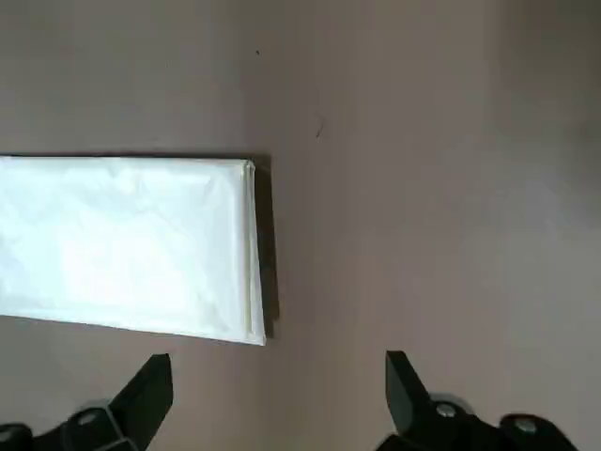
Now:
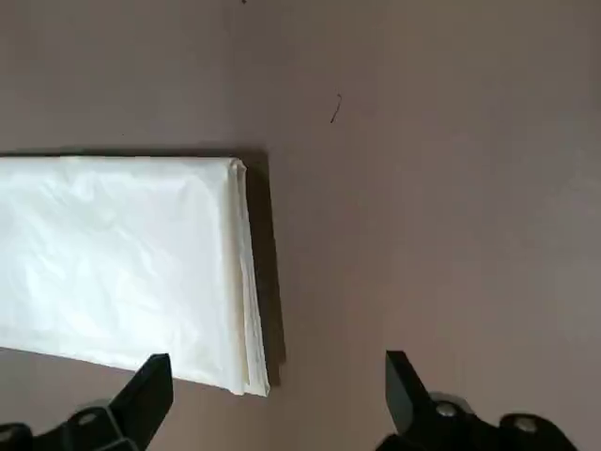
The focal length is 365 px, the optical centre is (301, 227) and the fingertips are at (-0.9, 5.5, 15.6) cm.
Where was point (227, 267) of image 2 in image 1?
[239, 243]
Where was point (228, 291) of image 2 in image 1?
[239, 263]
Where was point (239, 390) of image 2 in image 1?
[243, 342]
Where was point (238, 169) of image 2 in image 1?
[250, 168]
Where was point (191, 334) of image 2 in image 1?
[206, 298]
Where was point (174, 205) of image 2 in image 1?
[200, 196]
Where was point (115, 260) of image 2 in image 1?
[147, 240]
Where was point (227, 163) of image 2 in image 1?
[243, 164]
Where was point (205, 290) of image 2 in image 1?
[220, 262]
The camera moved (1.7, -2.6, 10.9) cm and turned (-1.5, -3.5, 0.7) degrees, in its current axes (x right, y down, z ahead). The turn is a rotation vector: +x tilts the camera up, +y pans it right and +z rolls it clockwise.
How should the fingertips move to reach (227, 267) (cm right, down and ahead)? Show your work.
Match in image 1: (239, 243)
Lens distortion: small
With the camera's turn undone = (239, 243) rotated by (1.5, 3.5, -0.7) degrees = (262, 234)
Shift in x = 262 - 227 = 35 px
Pixels from centre = 262 - 301 = -39 px
Depth = (focal length * move right - pixels from centre * move ahead) / shift = (365 * 1.7 - (-39) * 10.9) / 35 = (620.5 - (-425.1)) / 35 = 1045.6 / 35 = 29.9 cm
Right of the camera = (x - centre x) * depth / focal length = (227 - 301) * 29.9 / 365 = -6.1 cm
Down from the camera = (y - centre y) * depth / focal length = (267 - 227) * 29.9 / 365 = 3.3 cm
From the fingertips = (right, down, depth) - fingertips = (-6.1, 3.3, 29.9) - (-0.9, 5.5, 15.6) = (-5.2, -2.2, 14.3) cm
Between the fingers? no
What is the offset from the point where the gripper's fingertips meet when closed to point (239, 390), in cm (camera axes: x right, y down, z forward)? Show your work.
Match in image 1: (243, 342)
Lens distortion: small
With the camera's turn undone = (243, 342) rotated by (1.5, 3.5, -0.7) degrees = (267, 331)
Shift in y = 331 - 390 = -59 px
Pixels from centre = 331 - 227 = 104 px
Depth = (focal length * move down - pixels from centre * move ahead) / shift = (365 * (-2.6) - 104 * 10.9) / (-59) = (-949 - 1133.6) / (-59) = -2082.6 / (-59) = 35.3 cm
Right of the camera = (x - centre x) * depth / focal length = (239 - 301) * 35.3 / 365 = -6.0 cm
Down from the camera = (y - centre y) * depth / focal length = (390 - 227) * 35.3 / 365 = 15.8 cm
From the fingertips = (right, down, depth) - fingertips = (-6.0, 15.8, 35.3) - (-0.9, 5.5, 15.6) = (-5.1, 10.3, 19.7) cm
Between the fingers? no
